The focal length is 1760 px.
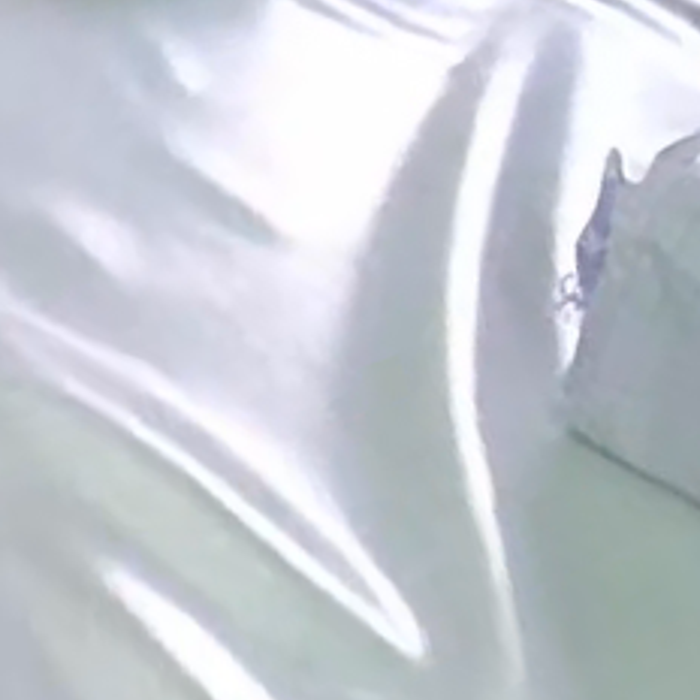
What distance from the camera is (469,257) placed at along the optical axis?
892 mm

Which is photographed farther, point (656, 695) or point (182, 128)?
point (182, 128)

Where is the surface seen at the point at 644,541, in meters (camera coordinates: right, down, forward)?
(0.114, 0.074, 0.700)

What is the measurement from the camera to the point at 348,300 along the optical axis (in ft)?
2.658

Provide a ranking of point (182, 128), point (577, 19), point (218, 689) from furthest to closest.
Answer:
point (577, 19)
point (182, 128)
point (218, 689)

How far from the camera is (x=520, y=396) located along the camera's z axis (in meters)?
0.781

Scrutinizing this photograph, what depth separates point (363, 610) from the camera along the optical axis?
0.642 meters

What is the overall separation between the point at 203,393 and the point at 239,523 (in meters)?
0.078

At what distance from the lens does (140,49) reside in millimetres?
1007

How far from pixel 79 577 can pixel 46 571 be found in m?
0.013

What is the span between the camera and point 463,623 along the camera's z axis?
0.649 m

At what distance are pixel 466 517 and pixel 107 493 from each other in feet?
0.474

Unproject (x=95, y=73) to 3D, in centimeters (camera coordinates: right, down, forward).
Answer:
(-14.4, -15.6, 98.1)

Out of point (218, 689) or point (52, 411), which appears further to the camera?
point (52, 411)

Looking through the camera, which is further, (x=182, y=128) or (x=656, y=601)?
(x=182, y=128)

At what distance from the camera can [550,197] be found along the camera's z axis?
895 mm

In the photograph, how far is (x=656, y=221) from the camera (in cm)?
70.0

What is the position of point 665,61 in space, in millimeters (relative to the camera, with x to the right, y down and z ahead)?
(188, -172, 1055)

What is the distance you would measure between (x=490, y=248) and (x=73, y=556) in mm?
320

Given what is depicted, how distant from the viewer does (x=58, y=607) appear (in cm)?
63.3

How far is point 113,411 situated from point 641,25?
1.653 ft

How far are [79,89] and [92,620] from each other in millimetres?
421

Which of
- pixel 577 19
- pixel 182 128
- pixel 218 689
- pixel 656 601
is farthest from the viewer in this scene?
pixel 577 19
